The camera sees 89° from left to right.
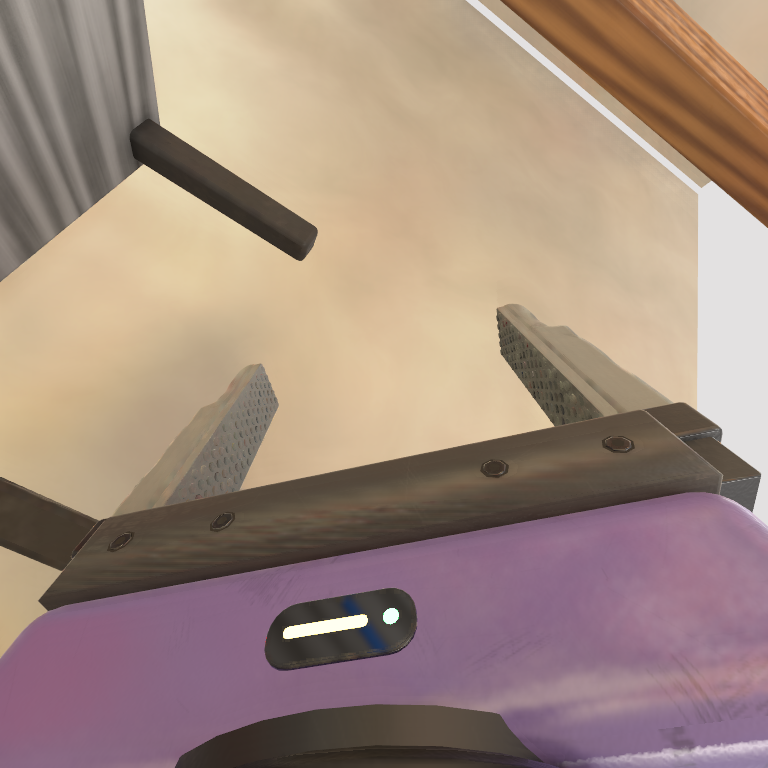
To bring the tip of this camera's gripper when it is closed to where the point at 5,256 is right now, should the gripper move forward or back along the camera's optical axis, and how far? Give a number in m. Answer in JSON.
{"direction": "forward", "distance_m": 0.299}

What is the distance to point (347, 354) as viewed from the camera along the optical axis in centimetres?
98.1

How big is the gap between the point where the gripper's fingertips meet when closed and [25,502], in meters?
0.43

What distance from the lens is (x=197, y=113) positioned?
1048 mm

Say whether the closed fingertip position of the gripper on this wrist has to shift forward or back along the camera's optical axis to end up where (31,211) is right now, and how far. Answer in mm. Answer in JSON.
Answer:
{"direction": "forward", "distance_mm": 298}

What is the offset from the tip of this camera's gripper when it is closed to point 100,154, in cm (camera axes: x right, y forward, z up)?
(-38.7, 34.9, 30.2)

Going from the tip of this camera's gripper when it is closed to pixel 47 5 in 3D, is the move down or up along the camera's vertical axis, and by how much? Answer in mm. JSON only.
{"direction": "up", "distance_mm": 353}

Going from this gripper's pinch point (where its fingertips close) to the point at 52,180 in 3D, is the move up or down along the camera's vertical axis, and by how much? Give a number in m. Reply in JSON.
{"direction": "up", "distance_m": 0.242}

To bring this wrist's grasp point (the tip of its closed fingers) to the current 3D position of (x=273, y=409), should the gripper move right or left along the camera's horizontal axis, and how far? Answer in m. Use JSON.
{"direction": "left", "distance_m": 0.051}

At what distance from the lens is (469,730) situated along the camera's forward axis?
3.5cm

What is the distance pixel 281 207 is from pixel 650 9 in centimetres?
84.0

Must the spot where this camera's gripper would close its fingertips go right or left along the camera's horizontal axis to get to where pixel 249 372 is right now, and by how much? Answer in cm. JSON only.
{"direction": "left", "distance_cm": 6.0}

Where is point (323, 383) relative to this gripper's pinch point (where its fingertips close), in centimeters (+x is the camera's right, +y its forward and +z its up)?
(-14.3, 74.5, -1.1)

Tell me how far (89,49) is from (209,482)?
1.920ft

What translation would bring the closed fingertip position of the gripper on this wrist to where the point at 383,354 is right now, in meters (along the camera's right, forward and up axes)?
(0.000, 0.836, 0.065)

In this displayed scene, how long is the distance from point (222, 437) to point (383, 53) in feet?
5.95

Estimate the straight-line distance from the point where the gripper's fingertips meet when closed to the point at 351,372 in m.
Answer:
0.79

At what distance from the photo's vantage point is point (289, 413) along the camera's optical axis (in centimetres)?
87.6

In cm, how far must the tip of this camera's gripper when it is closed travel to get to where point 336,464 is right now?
72.7

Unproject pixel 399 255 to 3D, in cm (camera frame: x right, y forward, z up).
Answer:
(4.6, 115.5, 37.9)
